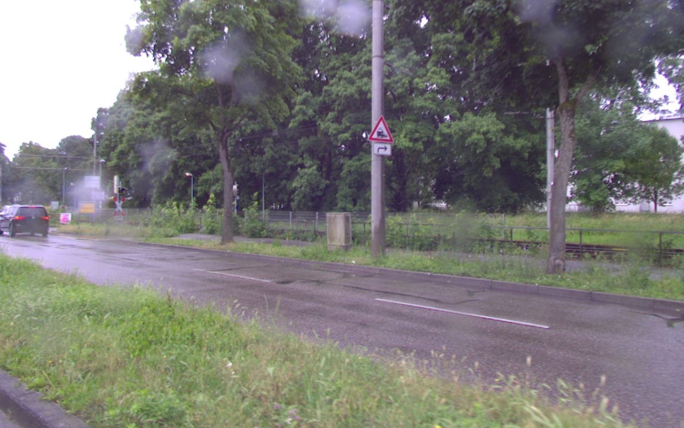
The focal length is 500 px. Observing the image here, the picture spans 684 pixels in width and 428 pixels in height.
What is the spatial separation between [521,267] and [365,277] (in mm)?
4300

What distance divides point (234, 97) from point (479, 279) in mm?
12986

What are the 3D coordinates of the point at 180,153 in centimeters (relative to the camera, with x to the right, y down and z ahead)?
(-1669, -611, 5156)

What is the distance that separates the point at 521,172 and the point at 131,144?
42.2 m

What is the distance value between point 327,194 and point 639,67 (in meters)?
29.6

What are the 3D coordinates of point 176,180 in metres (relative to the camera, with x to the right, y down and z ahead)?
(-17.02, -3.38, 51.51)

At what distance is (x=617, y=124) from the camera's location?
29.2m

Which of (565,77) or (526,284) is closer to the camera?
(526,284)

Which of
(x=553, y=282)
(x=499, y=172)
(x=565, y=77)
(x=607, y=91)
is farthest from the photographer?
(x=499, y=172)

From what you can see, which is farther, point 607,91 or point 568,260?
point 607,91

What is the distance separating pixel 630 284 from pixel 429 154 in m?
23.4

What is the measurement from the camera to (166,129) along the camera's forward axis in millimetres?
51089

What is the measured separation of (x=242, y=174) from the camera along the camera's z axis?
40.0 meters

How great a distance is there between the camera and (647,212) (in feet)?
83.3

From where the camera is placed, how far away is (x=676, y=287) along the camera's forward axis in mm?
9491

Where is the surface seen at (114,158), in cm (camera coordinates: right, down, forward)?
(-2677, -633, 5855)

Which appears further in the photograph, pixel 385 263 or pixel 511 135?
pixel 511 135

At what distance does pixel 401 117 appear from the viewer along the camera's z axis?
33256mm

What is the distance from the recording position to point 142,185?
2441 inches

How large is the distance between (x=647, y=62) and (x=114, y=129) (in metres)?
59.7

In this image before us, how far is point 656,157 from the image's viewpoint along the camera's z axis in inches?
1627

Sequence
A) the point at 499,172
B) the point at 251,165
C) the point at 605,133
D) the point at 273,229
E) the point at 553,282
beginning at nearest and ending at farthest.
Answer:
the point at 553,282 < the point at 273,229 < the point at 605,133 < the point at 499,172 < the point at 251,165

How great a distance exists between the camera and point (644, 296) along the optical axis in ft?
29.6
